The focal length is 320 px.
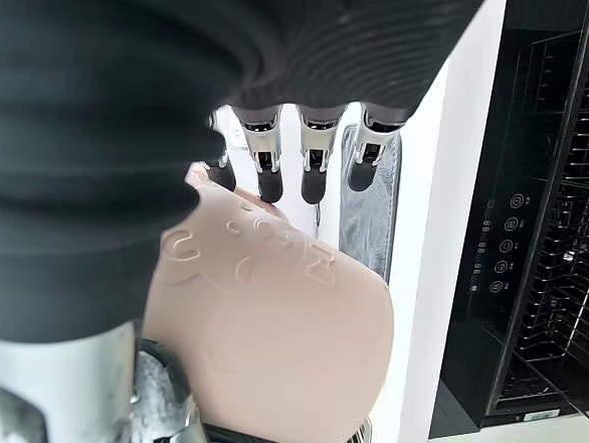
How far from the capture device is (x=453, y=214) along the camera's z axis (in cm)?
31.8

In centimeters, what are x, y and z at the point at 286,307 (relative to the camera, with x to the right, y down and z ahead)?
(-0.3, 3.0, 10.8)

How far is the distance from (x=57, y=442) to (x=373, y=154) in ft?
0.462

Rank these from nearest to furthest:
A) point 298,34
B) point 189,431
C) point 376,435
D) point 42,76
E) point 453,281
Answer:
point 42,76 → point 298,34 → point 189,431 → point 453,281 → point 376,435

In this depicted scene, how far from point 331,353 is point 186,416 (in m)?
0.051

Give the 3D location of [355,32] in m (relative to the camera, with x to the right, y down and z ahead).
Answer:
(0.012, -0.038, 0.067)

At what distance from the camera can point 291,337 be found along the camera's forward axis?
107mm

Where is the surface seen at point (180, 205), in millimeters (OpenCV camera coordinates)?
(-24, -3, 66)

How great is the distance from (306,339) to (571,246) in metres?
0.503

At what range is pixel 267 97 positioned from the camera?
3.42 inches

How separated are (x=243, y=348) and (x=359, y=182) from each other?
0.108 meters

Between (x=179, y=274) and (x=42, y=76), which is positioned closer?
(x=42, y=76)

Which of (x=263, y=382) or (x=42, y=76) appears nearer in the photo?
(x=42, y=76)

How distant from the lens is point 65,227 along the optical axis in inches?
1.95

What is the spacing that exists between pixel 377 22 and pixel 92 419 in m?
0.098

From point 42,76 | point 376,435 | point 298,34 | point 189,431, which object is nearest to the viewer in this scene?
point 42,76

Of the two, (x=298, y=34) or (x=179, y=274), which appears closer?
(x=298, y=34)

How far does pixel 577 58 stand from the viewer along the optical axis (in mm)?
325

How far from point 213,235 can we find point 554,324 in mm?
579

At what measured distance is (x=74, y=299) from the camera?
0.180ft

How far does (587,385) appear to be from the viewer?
0.464 metres

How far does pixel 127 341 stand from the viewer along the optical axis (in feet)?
0.220

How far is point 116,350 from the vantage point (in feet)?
0.212
